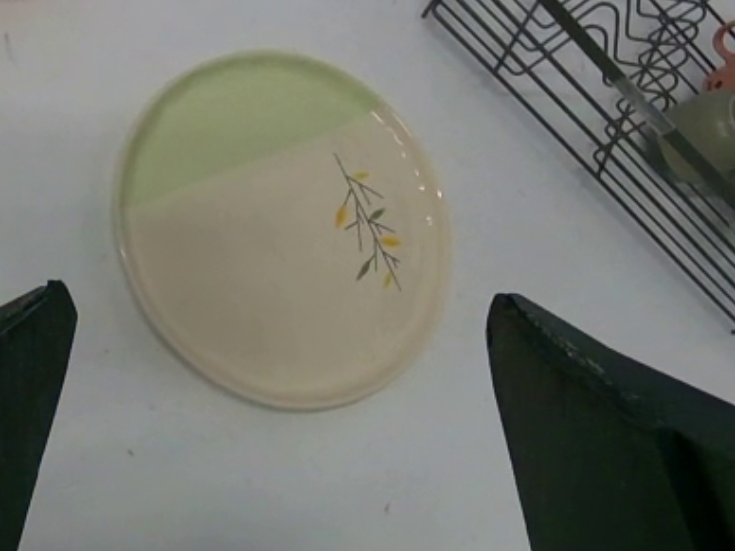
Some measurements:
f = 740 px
From this vantage point, how far off is the surface at (429, 339)? Roughly is fine. Say it as you would aloud.
Eighteen inches
Give the range difference of the surface at (466, 468) relative to the surface at (701, 508). Roughly is fine. Say it as you would aloud.
Fifteen inches
What distance is the surface at (677, 205) from the camera at? Roughly is fine. Say it as you would aloud.
Twenty-five inches
What distance is the surface at (434, 379) from the camera at? Roughly is fine. Say it as you would aloud.
Eighteen inches
Of the surface at (381, 6) and the surface at (573, 86), which has the smaller depth?
The surface at (381, 6)
